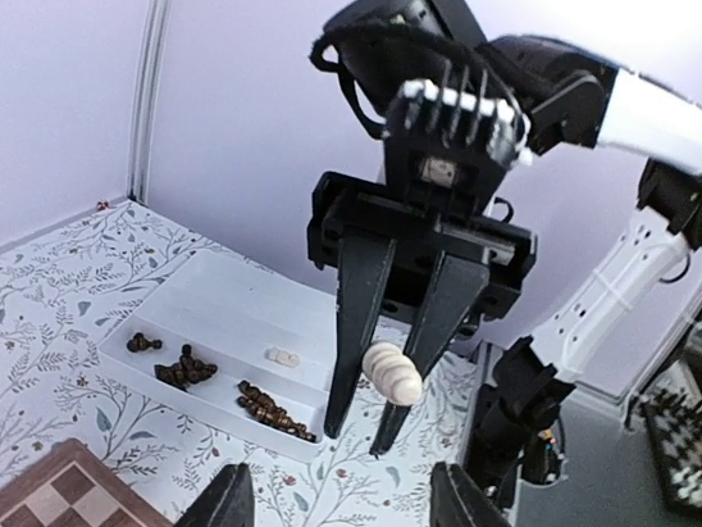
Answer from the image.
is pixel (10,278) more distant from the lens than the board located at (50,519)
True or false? True.
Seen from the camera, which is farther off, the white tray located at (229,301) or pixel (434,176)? The white tray located at (229,301).
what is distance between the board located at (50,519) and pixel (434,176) 14.8 inches.
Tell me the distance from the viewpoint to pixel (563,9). 18.5 inches.
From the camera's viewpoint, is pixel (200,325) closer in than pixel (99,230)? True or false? True.
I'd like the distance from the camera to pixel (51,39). 19.4 inches.
